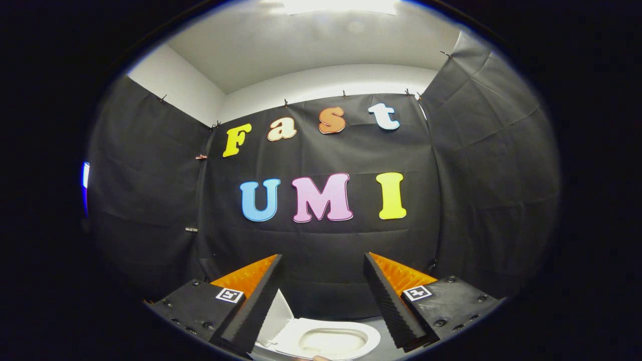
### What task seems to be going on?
Possibly handling the toilet seat or lid

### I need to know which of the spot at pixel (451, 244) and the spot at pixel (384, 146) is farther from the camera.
spot at pixel (384, 146)

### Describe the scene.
A fisheye view shows a space enclosed by black cloth, with colorful letters on the back reading "Fast UMI". Below the letters is a white toilet with its lid up. Two dark gripper fingers with orange parts and small square markers reach in from the bottom.

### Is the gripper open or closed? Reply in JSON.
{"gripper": "open"}

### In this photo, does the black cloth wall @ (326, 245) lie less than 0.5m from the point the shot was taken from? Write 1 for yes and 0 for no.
0

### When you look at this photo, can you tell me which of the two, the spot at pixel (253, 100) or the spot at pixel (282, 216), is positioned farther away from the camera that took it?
spot at pixel (253, 100)

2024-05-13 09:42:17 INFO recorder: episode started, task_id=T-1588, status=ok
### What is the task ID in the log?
The task ID is T-1588.

